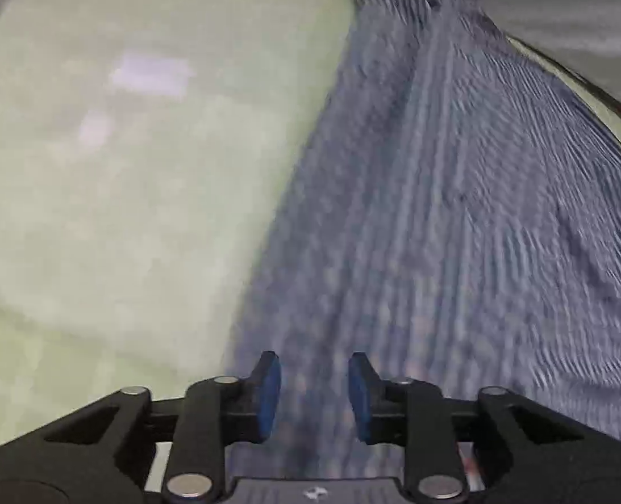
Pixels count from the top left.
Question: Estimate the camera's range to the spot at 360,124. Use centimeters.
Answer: Around 26.5 cm

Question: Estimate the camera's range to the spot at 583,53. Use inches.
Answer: Around 19.8 in

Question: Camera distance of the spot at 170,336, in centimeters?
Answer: Around 18.2 cm

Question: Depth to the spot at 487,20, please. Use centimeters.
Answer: Around 46.3 cm

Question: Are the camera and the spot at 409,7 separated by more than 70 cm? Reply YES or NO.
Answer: NO

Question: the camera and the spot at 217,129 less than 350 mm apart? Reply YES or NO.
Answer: YES

